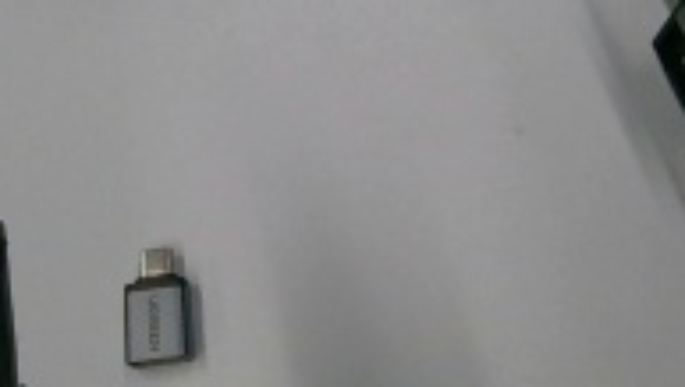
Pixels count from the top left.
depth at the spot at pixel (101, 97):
201 mm.
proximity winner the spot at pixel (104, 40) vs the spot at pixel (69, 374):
The spot at pixel (69, 374).
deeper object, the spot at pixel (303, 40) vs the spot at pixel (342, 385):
The spot at pixel (303, 40).
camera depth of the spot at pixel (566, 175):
184 mm.
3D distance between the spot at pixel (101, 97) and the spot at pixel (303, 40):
55 mm.
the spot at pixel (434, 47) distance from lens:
200 mm.
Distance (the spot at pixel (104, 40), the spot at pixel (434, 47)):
89 mm.
